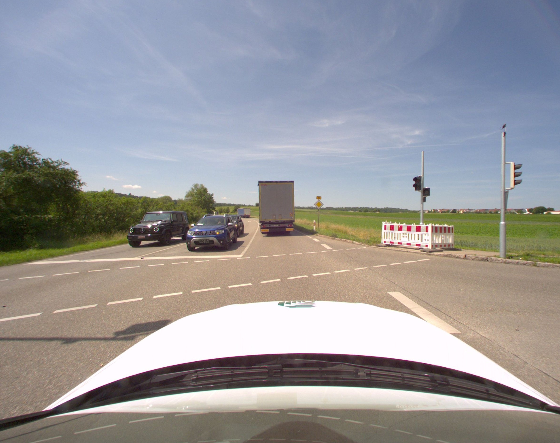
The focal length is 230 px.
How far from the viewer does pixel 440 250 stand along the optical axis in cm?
879

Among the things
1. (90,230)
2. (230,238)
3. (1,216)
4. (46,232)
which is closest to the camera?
(230,238)

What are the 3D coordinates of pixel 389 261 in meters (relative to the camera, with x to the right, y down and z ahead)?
(3.65, 1.29, 7.43)

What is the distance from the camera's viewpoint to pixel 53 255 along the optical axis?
10.7 metres

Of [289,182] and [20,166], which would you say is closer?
[289,182]

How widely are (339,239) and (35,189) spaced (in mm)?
24438

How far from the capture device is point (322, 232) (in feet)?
52.6

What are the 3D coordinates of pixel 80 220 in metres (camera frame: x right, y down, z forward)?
(-20.50, -0.11, 25.03)

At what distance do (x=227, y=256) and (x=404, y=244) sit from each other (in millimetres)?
7530

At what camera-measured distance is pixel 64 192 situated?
19.7 metres

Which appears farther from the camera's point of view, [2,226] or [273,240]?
[2,226]

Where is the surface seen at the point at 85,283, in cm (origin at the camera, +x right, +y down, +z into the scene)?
(-457, 144, 577)

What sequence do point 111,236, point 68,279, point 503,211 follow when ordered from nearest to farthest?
point 68,279 → point 503,211 → point 111,236

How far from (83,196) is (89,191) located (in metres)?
1.63

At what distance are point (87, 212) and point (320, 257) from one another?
1050 inches

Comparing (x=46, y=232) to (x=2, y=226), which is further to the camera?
(x=46, y=232)

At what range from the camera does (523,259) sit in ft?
22.5

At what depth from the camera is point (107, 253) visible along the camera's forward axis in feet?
35.7

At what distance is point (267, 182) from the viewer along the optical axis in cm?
1591

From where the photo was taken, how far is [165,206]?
41.2 metres

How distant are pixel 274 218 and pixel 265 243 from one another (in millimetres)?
3325

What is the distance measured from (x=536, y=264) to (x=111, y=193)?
3446 centimetres

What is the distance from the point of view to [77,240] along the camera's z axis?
19419mm
